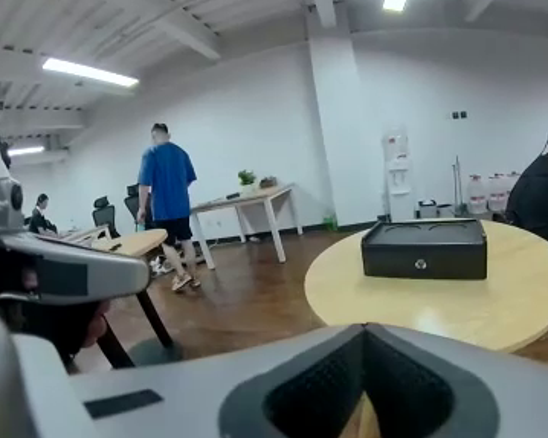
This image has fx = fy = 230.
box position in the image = (423, 249)
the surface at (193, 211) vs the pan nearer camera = not in frame
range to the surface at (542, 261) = 0.2 m
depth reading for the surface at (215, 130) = 3.4 m
